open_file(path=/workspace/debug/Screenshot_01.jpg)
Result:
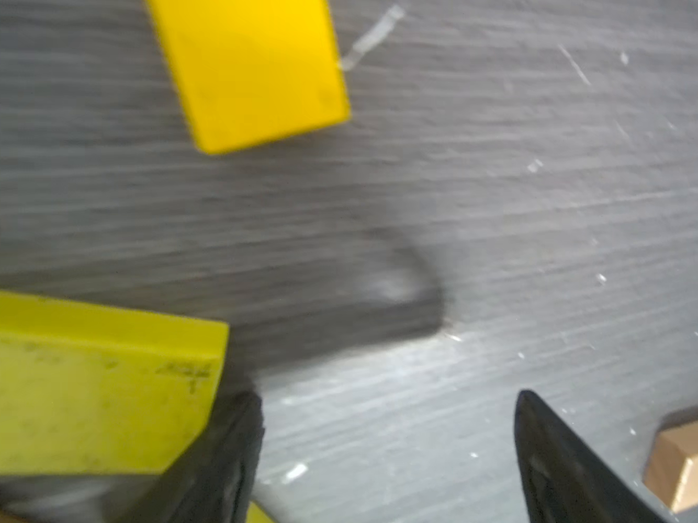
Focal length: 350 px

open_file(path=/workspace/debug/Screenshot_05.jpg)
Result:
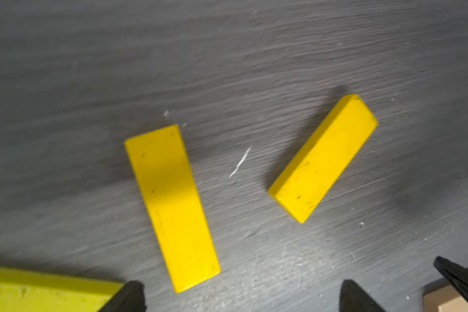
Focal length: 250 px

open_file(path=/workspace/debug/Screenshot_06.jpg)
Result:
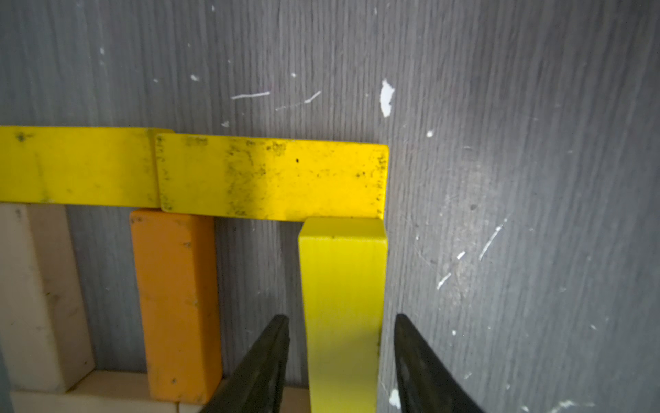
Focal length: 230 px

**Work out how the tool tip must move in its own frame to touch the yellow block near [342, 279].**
right: 0.1 in; up: 1.2 in; back: 0.2 in

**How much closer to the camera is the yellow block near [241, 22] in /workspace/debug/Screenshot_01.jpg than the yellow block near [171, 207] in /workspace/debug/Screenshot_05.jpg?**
3.3 in

